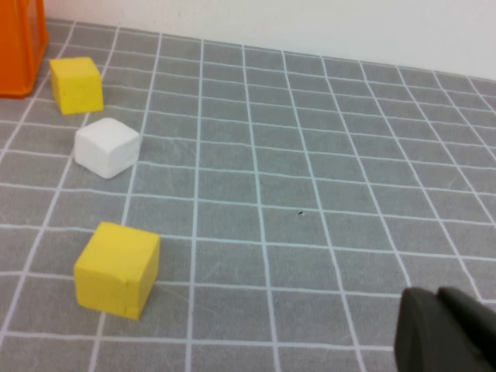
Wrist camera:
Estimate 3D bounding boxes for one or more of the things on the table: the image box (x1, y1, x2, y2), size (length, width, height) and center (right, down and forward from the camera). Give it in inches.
- yellow cube: [74, 222, 160, 320], [1.4, 1.3, 1.4], [-2.7, 1.9, 10.1] in

